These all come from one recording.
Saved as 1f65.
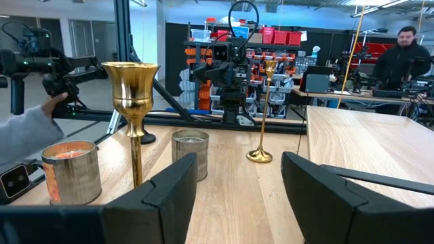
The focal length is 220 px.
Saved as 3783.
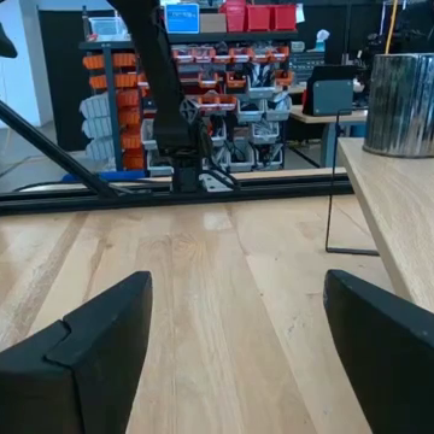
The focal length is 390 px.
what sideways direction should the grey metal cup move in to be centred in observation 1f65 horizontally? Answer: right
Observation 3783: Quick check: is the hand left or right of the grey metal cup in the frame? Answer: left
